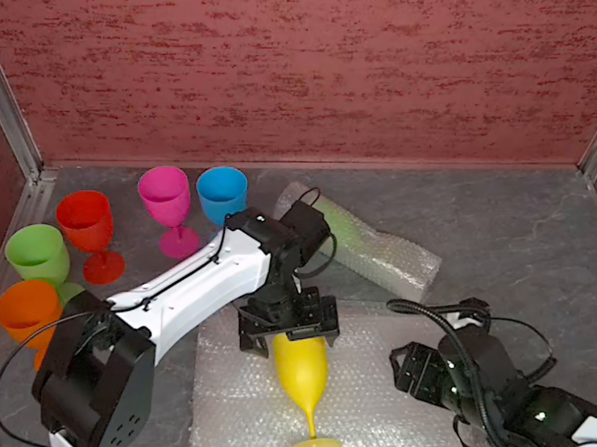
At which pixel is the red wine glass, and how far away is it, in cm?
(85, 221), 91.5 cm
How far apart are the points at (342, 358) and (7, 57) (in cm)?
80.2
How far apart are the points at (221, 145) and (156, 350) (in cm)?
77.8
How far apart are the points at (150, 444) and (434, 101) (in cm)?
78.8
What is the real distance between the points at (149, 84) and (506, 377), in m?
0.801
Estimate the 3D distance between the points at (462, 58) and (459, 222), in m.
0.311
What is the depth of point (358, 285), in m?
1.051
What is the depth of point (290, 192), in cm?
106.6
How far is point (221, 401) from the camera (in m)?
0.883
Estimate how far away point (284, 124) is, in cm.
116.9
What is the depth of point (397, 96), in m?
1.115
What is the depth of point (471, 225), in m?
1.143
